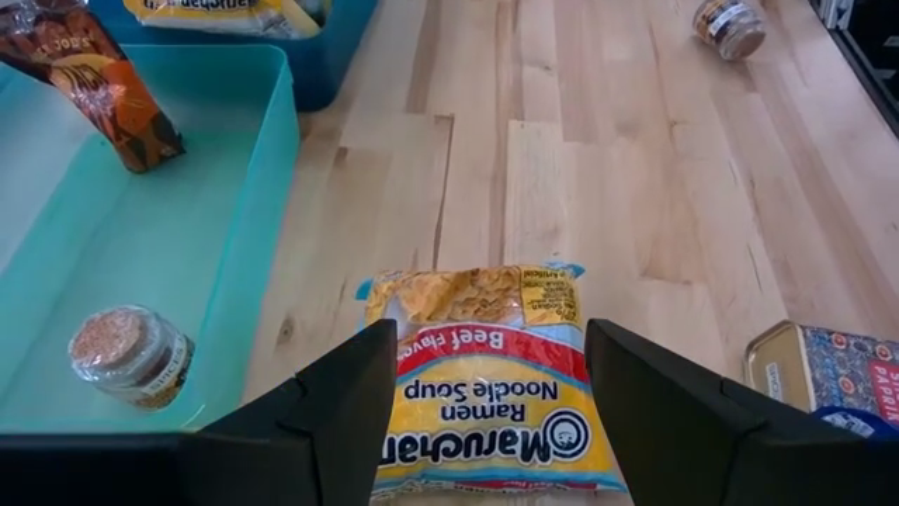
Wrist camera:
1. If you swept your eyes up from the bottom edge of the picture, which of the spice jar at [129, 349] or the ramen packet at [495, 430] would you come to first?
the ramen packet
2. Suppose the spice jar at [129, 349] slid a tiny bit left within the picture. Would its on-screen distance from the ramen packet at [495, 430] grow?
yes
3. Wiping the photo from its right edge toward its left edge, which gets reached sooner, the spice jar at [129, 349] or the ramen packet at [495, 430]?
the ramen packet
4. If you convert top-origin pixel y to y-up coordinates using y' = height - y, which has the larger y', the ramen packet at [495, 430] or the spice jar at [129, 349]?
the spice jar
